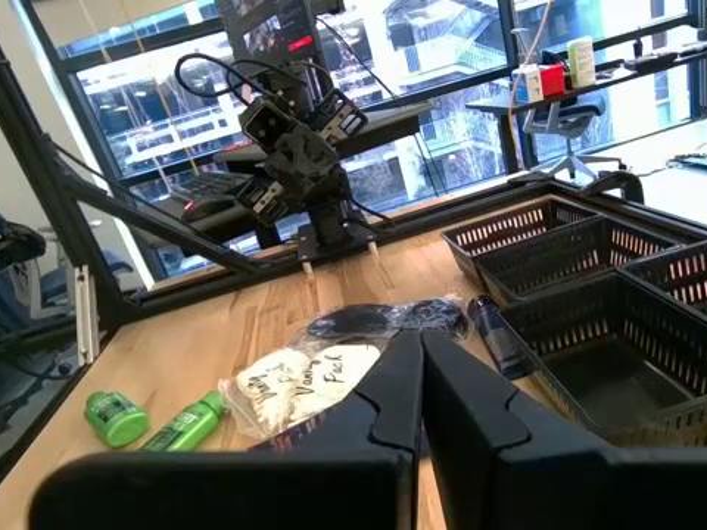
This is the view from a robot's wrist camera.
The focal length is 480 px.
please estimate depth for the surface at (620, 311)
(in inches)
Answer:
Roughly 14.8 in from the viewpoint.
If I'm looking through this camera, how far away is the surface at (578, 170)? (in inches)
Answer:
The surface at (578, 170) sits about 132.6 in away.
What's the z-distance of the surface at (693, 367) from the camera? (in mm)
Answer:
Looks like 303 mm.
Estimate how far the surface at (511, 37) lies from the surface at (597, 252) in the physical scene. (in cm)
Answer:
It's about 345.8 cm.
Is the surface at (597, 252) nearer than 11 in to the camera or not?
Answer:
No
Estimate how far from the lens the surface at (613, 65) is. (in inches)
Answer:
I'd estimate 94.8 in.
